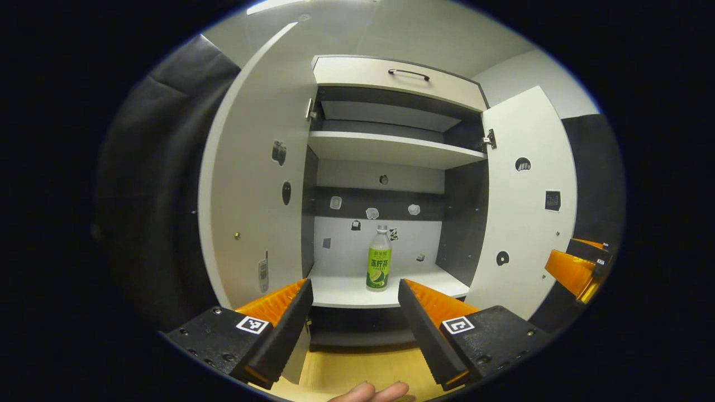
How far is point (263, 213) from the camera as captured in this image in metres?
0.186

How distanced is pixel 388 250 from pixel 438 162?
14.33 inches

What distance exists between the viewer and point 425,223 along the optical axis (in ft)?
2.113

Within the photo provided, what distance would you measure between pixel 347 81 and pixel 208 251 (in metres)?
0.465

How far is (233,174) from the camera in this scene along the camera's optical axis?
0.401 ft

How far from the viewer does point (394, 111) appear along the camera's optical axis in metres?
0.503

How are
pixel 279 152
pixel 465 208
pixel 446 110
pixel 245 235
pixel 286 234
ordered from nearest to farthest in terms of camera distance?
pixel 245 235
pixel 279 152
pixel 286 234
pixel 446 110
pixel 465 208

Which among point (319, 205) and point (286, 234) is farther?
point (319, 205)

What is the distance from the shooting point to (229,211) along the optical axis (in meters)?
0.120

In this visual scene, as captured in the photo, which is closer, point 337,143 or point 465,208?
point 337,143

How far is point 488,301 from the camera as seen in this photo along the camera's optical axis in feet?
0.919

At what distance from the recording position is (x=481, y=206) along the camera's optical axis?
0.407 metres

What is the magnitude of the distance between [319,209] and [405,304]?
0.531 m

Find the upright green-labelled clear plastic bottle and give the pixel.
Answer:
(379,258)

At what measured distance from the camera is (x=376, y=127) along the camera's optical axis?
0.626 meters

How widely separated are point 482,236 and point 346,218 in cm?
44.5

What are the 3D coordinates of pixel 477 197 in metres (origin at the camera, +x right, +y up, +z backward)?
(0.350, 0.023, -0.433)

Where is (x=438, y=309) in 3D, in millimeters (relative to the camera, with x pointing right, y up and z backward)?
(53, -77, -88)
